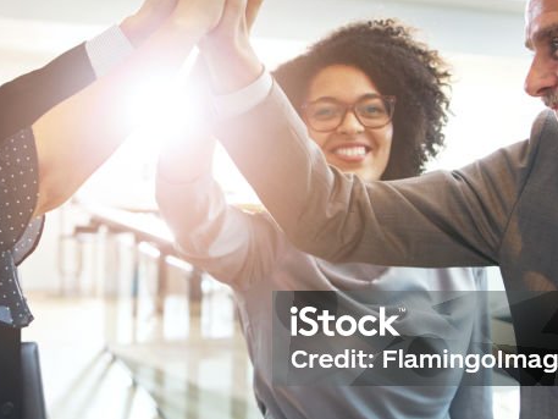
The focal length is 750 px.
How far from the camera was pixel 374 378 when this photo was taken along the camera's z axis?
4.72 ft

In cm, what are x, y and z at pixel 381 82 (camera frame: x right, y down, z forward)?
(23, -29, 180)

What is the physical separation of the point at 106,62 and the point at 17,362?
504 mm

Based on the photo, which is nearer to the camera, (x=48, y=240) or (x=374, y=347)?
(x=374, y=347)

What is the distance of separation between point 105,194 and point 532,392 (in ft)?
31.1

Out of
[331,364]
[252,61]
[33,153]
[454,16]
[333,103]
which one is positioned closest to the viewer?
[33,153]

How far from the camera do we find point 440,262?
4.58 feet

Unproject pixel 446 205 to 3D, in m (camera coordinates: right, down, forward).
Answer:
(0.28, -0.01, 1.38)

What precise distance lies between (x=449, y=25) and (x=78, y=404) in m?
6.10

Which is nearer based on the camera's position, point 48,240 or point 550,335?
point 550,335

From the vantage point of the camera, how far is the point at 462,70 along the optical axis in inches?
391

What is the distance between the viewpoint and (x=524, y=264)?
133cm

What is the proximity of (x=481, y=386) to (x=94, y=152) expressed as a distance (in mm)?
983

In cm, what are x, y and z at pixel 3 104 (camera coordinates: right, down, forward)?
(-40, -15, 104)

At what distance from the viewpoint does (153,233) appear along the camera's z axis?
12.1 feet

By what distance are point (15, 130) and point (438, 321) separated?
904 millimetres

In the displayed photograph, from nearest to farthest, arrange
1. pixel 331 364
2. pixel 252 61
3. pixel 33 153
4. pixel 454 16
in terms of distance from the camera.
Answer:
1. pixel 33 153
2. pixel 252 61
3. pixel 331 364
4. pixel 454 16

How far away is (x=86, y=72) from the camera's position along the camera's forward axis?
110cm

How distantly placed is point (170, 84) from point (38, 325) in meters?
6.96

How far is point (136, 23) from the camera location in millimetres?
1153

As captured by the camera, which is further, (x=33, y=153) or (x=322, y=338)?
(x=322, y=338)

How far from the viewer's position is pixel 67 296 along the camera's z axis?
9576 millimetres

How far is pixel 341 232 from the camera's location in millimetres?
1290
